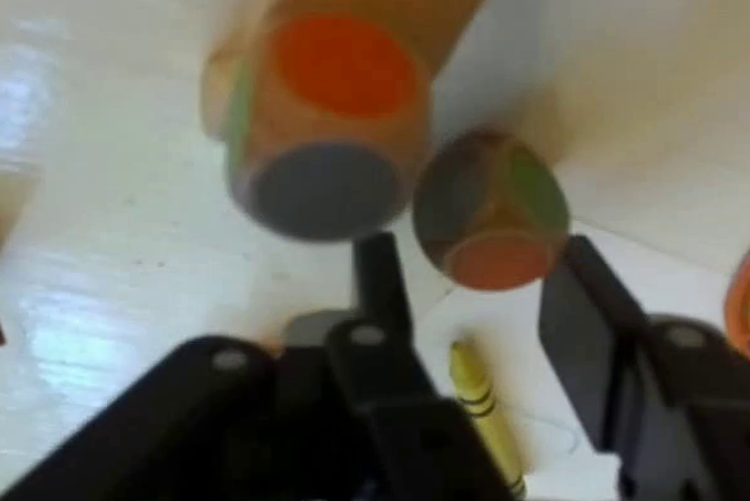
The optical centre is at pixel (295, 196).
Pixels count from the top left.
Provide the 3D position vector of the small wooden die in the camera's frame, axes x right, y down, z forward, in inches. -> 1.1, 0.1, 5.4
